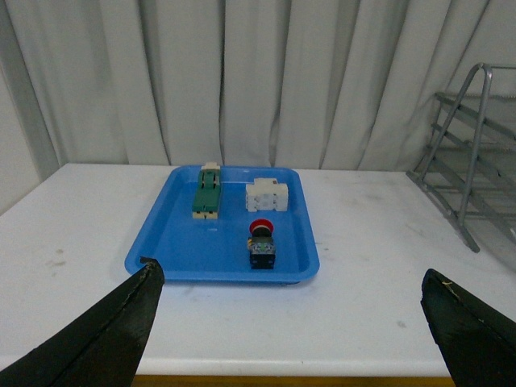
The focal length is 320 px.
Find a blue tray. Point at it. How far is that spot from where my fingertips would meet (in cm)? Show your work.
Where the fingertips would meet: at (286, 266), depth: about 10.2 cm
Blue tray: at (170, 243), depth: about 50.0 cm
Ahead = object depth - fingertip depth = 50.0 - 10.2 = 39.8 cm
Right of the fingertips: about -14.5 cm
Down from the fingertips: about 4.8 cm
Total distance = sqrt(ahead^2 + right^2 + down^2) = sqrt(39.8^2 + (-14.5)^2 + 4.8^2) = 42.6 cm
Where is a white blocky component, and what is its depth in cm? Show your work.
Location: (266, 194)
Opposite edges: (246, 194), (288, 194)
Size in the image = 288 - 246 = 42 px
Real size: about 7.4 cm
Depth = focal length * real size / size in the image = 320 * 7.4 / 42 = 56.4 cm
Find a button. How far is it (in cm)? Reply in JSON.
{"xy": [260, 240], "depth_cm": 46.4}
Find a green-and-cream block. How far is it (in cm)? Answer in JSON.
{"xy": [207, 196], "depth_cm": 56.5}
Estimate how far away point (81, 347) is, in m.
0.07
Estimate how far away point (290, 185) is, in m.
0.62
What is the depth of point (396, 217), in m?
0.59
